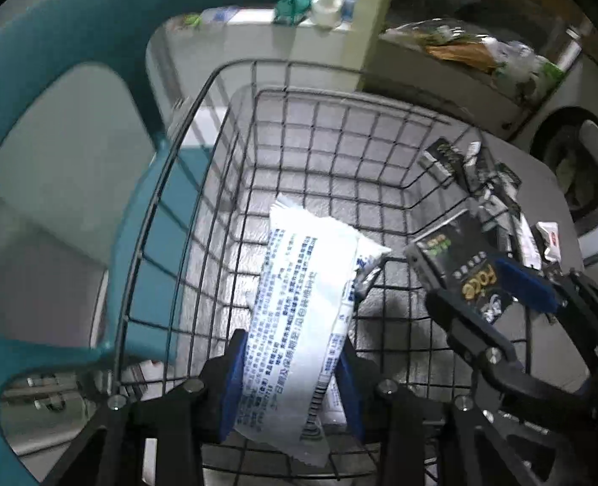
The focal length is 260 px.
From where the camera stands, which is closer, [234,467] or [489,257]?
[489,257]

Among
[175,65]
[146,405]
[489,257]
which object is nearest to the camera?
[146,405]

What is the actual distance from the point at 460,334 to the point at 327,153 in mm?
219

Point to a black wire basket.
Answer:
[214,77]

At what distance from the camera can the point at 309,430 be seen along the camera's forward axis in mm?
91

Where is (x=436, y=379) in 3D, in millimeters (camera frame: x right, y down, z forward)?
(128, 121, 191)

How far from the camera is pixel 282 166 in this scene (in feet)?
0.815

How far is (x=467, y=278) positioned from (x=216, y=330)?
0.586 ft

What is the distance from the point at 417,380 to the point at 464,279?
131mm

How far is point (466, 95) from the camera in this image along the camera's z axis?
0.630 m

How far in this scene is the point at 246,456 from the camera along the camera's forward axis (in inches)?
5.95

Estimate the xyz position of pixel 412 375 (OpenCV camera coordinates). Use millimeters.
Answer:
(101, 112, 191)

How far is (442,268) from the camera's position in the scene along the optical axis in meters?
0.111

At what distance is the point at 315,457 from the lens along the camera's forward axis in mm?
90

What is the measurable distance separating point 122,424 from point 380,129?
1.108ft

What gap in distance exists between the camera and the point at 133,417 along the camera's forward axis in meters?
0.056

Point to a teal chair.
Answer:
[15,107]

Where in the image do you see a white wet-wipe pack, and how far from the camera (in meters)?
(304, 302), 0.099 meters

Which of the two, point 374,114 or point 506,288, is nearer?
point 506,288

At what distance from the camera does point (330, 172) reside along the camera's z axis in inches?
9.85
